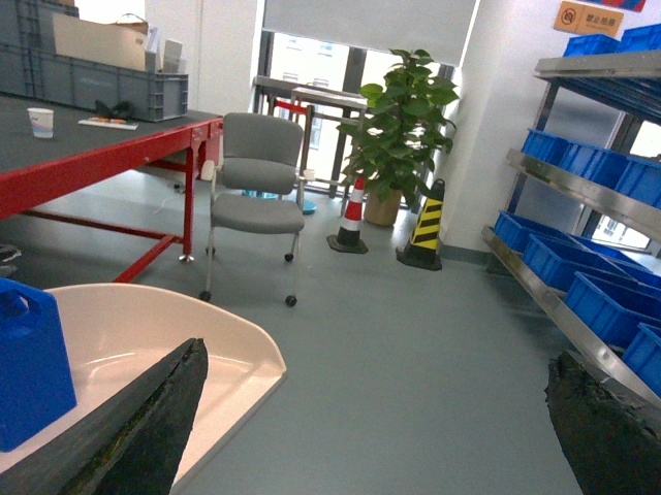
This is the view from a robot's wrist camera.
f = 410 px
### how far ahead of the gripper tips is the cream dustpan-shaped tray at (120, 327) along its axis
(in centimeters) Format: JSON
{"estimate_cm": 17.0}

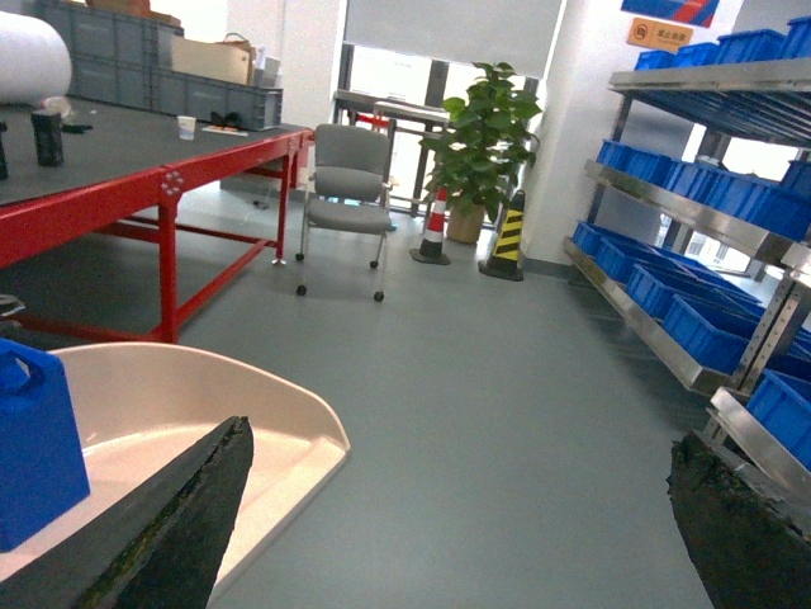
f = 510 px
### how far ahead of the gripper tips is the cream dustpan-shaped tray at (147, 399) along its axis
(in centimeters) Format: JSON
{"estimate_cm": 17.3}

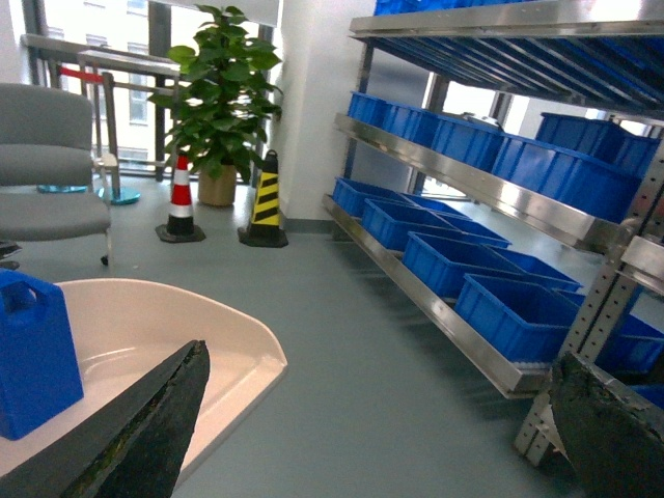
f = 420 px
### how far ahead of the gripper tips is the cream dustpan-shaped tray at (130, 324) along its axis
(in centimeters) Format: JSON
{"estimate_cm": 17.0}

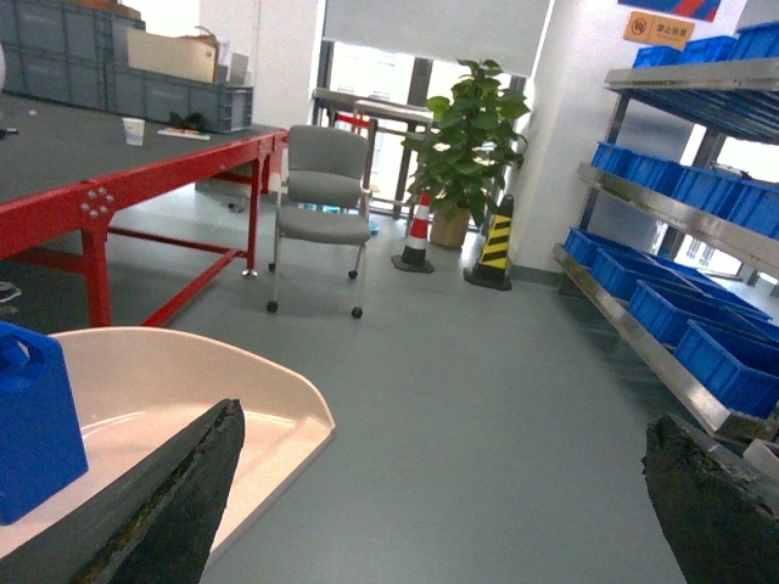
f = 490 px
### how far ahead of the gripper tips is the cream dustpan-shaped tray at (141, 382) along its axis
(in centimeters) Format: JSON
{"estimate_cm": 17.2}

